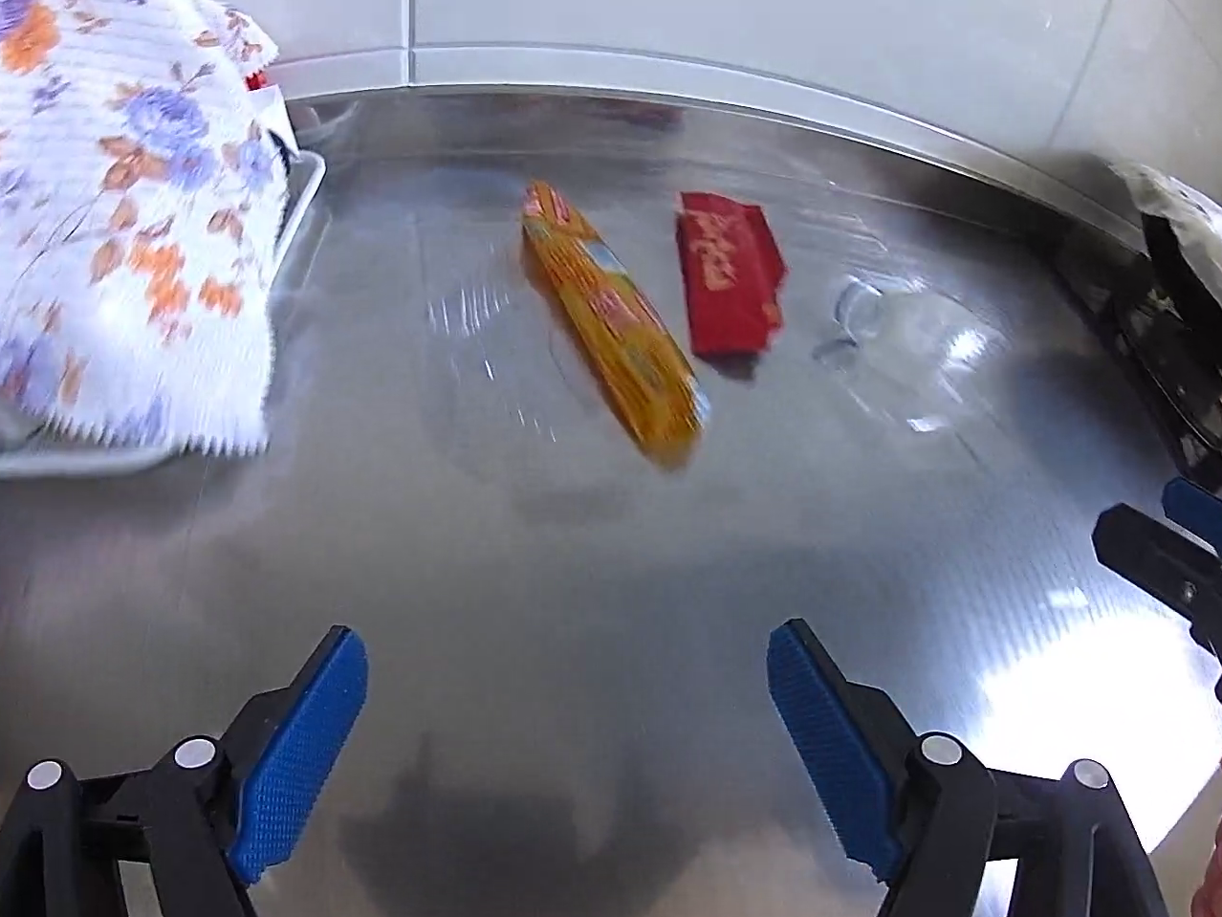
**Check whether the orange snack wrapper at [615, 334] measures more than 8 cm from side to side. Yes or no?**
no

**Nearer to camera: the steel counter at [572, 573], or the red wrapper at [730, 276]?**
the steel counter

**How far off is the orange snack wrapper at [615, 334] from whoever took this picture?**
24.0 cm

